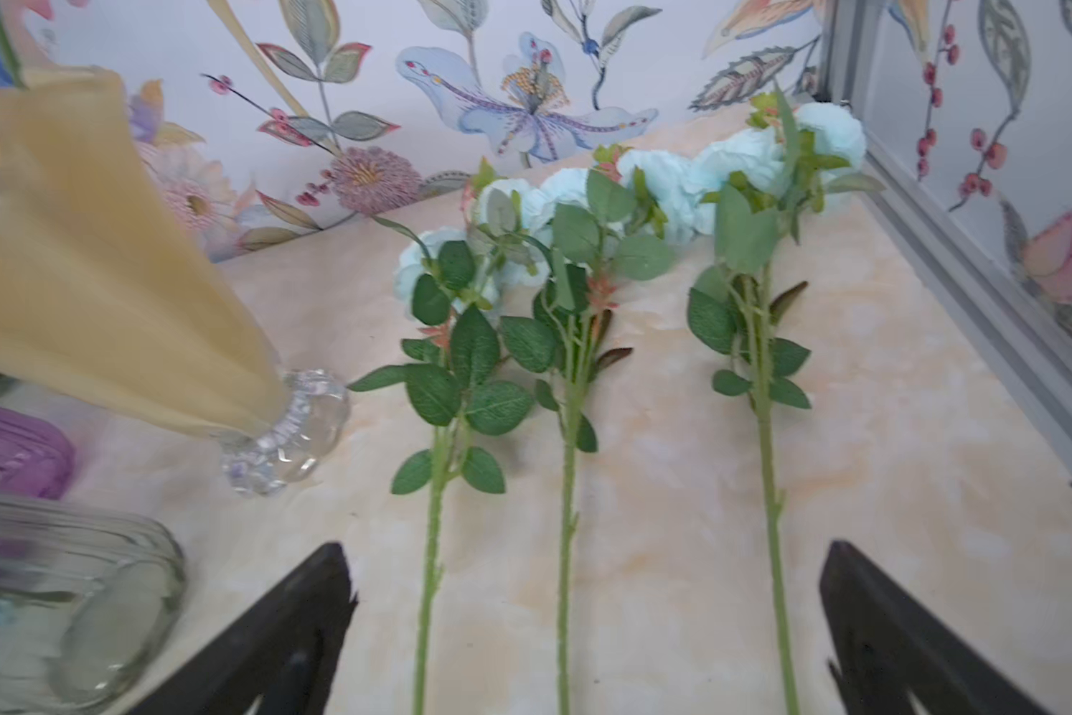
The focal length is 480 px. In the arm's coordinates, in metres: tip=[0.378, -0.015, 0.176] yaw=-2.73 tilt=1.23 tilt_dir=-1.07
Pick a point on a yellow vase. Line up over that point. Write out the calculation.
Yellow vase: at (65, 287)
Spot straight below the gripper: (679, 696)
Error right in the image ≈ -0.219 m
Error up in the image ≈ 0.112 m
Image right, in the arm's axes = (cos(yaw), sin(yaw)) = (cos(-2.73), sin(-2.73)) = (-0.916, -0.400)
Image up, in the arm's axes = (-sin(yaw), cos(yaw)) = (0.400, -0.916)
Move = error right * image right + error up * image up = -0.219 * (-0.916, -0.400) + 0.112 * (0.400, -0.916) = (0.245, -0.015) m
Goal = tip + move = (0.378, -0.015) + (0.245, -0.015) = (0.623, -0.030) m
Distance to move = sqrt(0.245^2 + (-0.015)^2) = 0.245 m
Lined up before moving (within 0.02 m)? 0.245 >= 0.02, so no
